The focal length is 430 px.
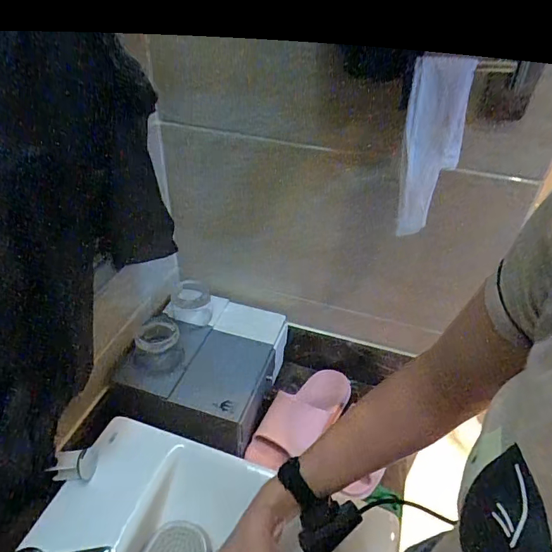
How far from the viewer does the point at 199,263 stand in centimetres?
81.5

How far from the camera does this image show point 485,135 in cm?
53.8

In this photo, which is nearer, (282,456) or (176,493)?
(176,493)

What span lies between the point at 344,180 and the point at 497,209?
212 millimetres

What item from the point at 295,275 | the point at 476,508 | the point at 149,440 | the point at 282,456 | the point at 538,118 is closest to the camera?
the point at 476,508

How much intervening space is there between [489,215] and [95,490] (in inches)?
25.39

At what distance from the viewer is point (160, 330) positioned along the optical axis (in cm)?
70.1

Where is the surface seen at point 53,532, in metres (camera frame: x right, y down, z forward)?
(-0.279, 0.321, 0.537)

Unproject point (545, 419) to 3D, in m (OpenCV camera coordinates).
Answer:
(0.135, 0.071, 0.213)

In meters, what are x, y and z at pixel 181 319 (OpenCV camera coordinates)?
(-0.174, 0.081, 0.788)

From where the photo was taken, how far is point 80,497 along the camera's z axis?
557mm

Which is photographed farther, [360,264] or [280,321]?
[280,321]

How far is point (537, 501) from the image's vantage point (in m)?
0.198

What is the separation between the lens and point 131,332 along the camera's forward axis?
2.212 feet

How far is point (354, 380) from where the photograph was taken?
0.847 metres

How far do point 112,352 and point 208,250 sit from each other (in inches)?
9.63

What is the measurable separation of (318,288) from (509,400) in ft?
1.745

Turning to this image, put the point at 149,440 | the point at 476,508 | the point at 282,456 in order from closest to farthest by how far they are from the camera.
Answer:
the point at 476,508
the point at 149,440
the point at 282,456

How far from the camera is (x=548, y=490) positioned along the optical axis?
0.643 ft

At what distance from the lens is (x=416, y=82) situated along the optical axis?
1.563ft

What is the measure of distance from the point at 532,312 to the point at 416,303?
0.452 meters

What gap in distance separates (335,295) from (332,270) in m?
0.054

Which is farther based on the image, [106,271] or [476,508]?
[106,271]
